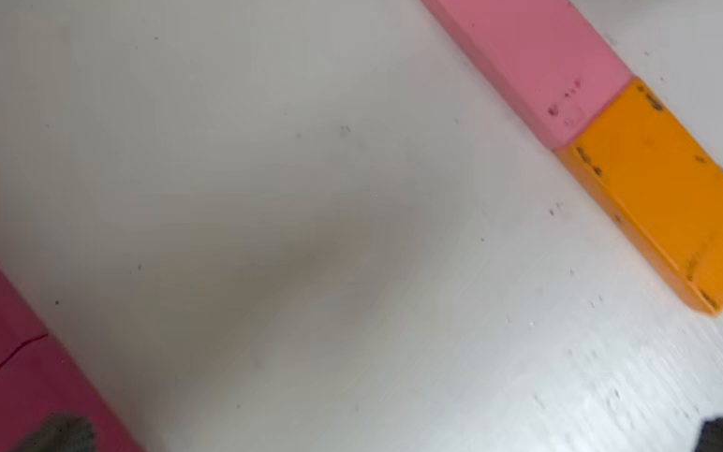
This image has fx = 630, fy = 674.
Operator: How far away from the viewer does the point at (363, 332) sit? Measure in cm.
Robot: About 17.8 cm from the camera.
Operator: Give me the range from the camera to the point at (132, 61). Measure in cm.
Robot: Close to 17.4 cm.
Operator: Depth to the point at (116, 38), please. Measure in cm.
Robot: Close to 17.4 cm.
Operator: What's the depth to the point at (6, 185)? Measure in cm.
Robot: Maybe 17.6 cm.
Operator: What depth does the camera see the point at (393, 262) at? Measure in cm.
Robot: About 17.7 cm from the camera.
Operator: What is the depth value of the point at (384, 318)? Measure in cm.
Robot: 17.8 cm.
Operator: If I'm looking through this camera, how far away is the point at (227, 51)? Measure in cm.
Robot: I'd say 17.4 cm.
